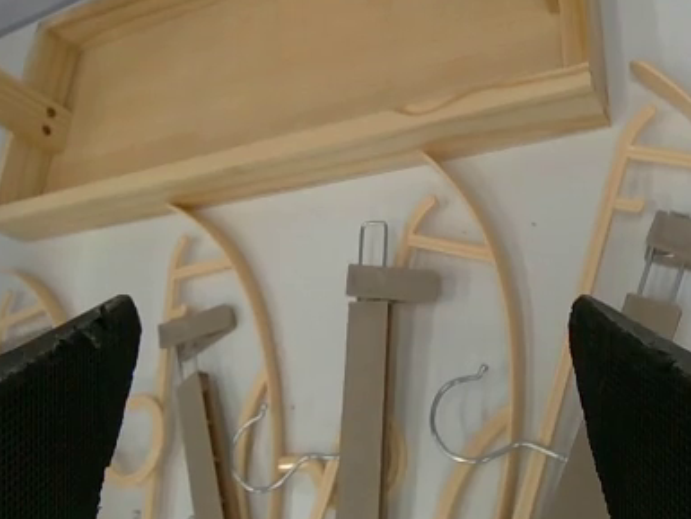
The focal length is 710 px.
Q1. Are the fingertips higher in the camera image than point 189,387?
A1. Yes.

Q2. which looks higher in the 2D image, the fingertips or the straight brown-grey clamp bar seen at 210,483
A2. The fingertips.

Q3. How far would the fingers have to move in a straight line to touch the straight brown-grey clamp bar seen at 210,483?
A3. Roughly 35.5cm.

